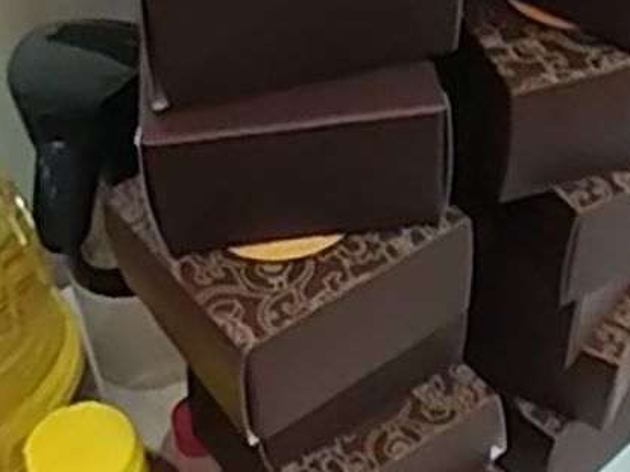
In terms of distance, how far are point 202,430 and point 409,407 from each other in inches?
4.06

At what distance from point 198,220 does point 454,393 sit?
0.131 meters

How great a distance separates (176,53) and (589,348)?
0.678ft

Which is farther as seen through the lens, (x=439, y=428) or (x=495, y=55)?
(x=439, y=428)

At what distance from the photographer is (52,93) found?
38.2 centimetres

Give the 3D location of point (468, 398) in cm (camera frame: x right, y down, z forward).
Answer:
(5.7, 6.1, 40.7)

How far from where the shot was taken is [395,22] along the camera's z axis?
31.6cm

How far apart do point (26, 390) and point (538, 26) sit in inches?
9.20

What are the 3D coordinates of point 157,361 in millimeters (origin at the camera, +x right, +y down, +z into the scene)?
(-76, 61, 536)

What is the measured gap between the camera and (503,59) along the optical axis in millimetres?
326

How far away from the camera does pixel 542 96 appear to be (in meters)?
0.322

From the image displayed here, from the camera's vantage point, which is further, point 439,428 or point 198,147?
point 439,428

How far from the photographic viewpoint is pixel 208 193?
0.330 meters

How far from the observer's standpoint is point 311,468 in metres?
0.390

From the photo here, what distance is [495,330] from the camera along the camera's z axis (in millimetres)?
450

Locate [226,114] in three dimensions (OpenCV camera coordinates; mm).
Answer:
(-25, -35, 317)

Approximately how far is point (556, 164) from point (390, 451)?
0.121 m

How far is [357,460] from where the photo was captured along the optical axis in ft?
1.280

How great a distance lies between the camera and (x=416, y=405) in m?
0.403

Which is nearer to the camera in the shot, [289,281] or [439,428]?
[289,281]

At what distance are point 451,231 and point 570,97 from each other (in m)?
0.055
